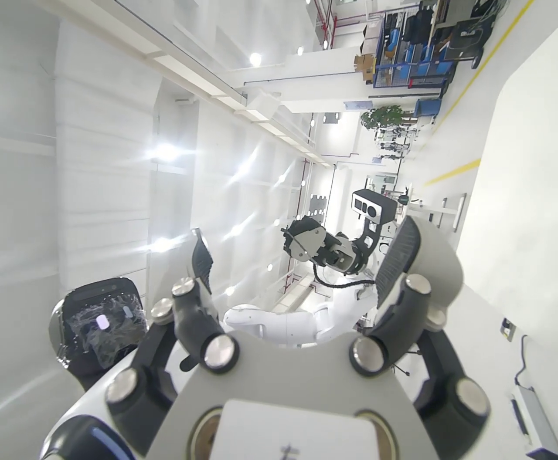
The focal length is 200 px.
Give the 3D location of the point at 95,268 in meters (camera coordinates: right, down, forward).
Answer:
(-3.887, 1.047, 3.767)

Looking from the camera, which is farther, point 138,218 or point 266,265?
point 266,265

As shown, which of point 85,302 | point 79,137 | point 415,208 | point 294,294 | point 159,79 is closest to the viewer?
point 85,302

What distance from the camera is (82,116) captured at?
3.381 meters

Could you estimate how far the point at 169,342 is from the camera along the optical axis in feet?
0.250

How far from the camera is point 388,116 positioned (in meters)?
5.134

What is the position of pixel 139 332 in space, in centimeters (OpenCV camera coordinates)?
(-40.0, 30.0, 49.6)

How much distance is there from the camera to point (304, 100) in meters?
5.377

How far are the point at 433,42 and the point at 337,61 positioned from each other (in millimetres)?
2250

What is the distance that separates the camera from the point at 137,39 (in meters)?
3.454

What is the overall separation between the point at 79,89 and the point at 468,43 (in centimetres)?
614.5

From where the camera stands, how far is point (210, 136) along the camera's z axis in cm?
502.3

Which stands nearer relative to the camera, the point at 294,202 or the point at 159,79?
the point at 159,79

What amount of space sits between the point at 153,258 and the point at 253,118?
456.4 centimetres

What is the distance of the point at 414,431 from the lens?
0.150ft

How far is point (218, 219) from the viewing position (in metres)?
5.430

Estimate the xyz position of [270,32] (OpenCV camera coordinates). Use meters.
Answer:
(-0.693, -4.895, 5.197)

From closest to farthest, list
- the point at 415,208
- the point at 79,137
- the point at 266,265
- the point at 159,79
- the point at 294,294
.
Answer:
the point at 415,208, the point at 79,137, the point at 159,79, the point at 266,265, the point at 294,294

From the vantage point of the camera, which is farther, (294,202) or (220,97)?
(294,202)

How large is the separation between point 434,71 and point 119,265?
25.078 ft

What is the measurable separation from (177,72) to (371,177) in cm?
637.2

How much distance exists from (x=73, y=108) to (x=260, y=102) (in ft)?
11.759

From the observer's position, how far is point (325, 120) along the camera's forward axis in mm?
7946
